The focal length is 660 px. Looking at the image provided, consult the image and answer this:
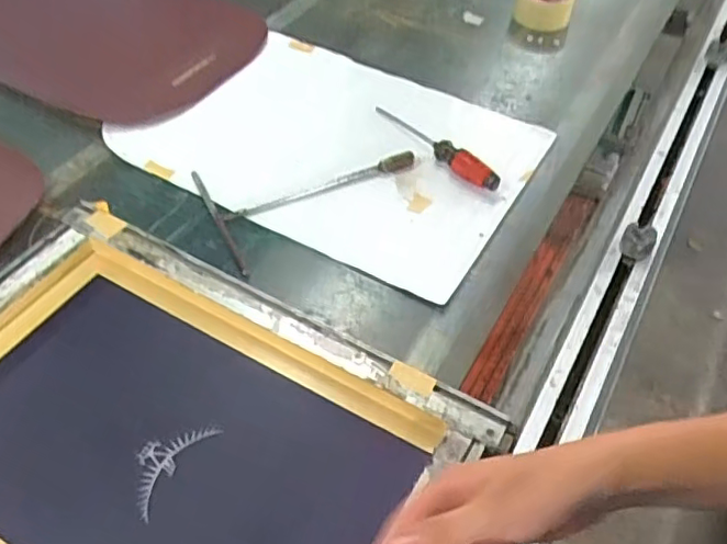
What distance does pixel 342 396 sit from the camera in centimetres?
66.7

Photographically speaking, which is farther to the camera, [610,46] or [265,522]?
[610,46]

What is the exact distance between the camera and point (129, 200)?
855mm

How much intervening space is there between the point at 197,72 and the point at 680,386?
4.347ft

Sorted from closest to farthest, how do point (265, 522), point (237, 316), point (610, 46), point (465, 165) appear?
point (265, 522)
point (237, 316)
point (465, 165)
point (610, 46)

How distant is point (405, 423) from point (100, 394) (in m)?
0.312

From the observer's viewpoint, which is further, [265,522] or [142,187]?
[142,187]

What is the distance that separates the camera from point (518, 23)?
1.118m

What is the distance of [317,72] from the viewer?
39.61 inches

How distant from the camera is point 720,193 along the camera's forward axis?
6.055 ft

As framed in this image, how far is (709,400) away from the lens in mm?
1580

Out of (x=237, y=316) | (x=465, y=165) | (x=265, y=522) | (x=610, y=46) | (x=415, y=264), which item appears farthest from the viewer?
(x=610, y=46)

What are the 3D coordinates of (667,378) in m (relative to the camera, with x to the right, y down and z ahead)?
(0.744, 0.262, 1.608)

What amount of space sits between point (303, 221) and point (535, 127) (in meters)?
0.376

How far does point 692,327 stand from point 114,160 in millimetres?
1438

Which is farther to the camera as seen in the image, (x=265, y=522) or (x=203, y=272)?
(x=203, y=272)

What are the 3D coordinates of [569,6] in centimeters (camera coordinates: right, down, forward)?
(35.4, -45.7, 112.7)

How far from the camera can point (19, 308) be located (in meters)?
0.698

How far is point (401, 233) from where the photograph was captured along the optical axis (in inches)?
32.75

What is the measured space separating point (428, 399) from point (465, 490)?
0.822ft

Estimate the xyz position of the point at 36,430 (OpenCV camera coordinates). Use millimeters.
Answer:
(-319, 155, 641)

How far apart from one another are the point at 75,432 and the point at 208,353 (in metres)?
0.148

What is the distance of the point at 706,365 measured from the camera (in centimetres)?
161.7
